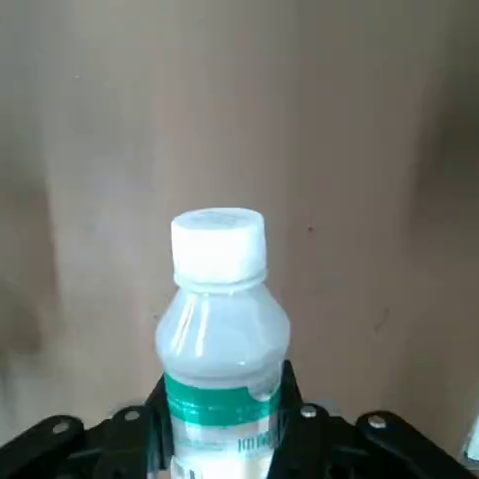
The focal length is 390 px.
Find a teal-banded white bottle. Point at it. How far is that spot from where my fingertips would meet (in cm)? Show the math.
Where the fingertips would meet: at (232, 376), depth ≈ 15.6 cm
Teal-banded white bottle: at (223, 338), depth ≈ 11.0 cm
Forward = object depth - fingertip depth = 11.0 - 15.6 = -4.6 cm
Right of the fingertips ≈ 0.0 cm
Down from the fingertips ≈ -2.7 cm
Straight-line distance = √(forward² + right² + down²) = √((-4.6)² + 0.0² + (-2.7)²) = 5.3 cm
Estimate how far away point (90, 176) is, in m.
0.313
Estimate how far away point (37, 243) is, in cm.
33.4
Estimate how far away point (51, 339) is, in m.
0.358
